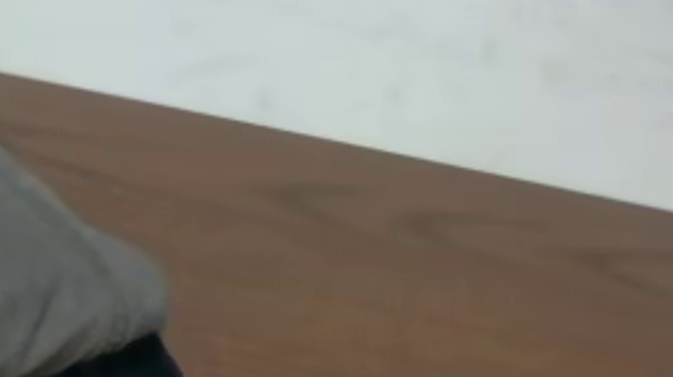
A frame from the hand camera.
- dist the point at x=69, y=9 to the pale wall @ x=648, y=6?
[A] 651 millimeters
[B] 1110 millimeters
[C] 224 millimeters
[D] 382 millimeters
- D
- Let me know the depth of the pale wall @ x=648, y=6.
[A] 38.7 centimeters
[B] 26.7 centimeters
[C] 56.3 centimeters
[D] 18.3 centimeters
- C
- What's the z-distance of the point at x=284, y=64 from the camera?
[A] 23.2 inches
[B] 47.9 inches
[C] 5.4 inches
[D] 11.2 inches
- A
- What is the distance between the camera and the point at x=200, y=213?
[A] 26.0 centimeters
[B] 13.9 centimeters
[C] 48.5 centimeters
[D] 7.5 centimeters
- C
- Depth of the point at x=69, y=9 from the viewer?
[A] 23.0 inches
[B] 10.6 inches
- A
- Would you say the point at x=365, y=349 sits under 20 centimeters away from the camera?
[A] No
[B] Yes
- A
